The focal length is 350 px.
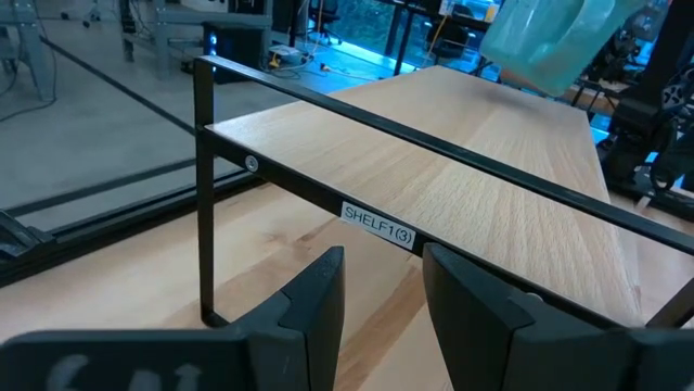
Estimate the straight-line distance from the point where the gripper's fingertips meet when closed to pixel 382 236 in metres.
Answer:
0.031

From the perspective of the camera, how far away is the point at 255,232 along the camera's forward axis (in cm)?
33.7

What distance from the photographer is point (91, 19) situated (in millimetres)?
3670

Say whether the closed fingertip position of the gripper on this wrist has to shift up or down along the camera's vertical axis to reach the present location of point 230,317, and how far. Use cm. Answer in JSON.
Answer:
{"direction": "down", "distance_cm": 6.7}

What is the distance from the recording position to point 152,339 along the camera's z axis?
3.5 cm

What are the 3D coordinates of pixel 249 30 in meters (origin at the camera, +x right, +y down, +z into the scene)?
(-0.800, -1.334, 2.783)

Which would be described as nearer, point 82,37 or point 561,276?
point 561,276

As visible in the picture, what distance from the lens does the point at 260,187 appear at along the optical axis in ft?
1.329

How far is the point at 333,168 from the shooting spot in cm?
15.9

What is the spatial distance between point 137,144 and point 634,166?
7.191ft

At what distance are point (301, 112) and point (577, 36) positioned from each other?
0.831ft

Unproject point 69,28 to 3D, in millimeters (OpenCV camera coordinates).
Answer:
(-2752, -1664, 3411)

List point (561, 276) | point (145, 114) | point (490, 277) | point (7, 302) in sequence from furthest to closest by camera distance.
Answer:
1. point (145, 114)
2. point (7, 302)
3. point (561, 276)
4. point (490, 277)

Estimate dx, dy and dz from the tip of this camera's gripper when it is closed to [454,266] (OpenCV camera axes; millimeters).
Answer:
(16, -2, -22)

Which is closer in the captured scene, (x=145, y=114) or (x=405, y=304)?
(x=405, y=304)

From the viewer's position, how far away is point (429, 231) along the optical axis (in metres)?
0.135

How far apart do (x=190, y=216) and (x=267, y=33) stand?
302.0 cm

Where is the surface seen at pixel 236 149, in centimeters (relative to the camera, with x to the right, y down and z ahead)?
(-5.2, -2.2, 16.0)

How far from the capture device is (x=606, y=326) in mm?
115

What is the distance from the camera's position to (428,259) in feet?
0.326

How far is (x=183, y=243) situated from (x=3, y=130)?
89.35 inches

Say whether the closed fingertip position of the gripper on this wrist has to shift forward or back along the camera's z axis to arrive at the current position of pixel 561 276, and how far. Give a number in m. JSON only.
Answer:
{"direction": "forward", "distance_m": 0.020}

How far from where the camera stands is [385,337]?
265 mm

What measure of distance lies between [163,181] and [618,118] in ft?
5.922

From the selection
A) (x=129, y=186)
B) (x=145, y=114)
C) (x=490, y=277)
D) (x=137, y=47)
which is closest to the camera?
(x=490, y=277)

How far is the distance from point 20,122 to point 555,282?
2638 mm

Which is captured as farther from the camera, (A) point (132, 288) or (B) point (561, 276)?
(A) point (132, 288)
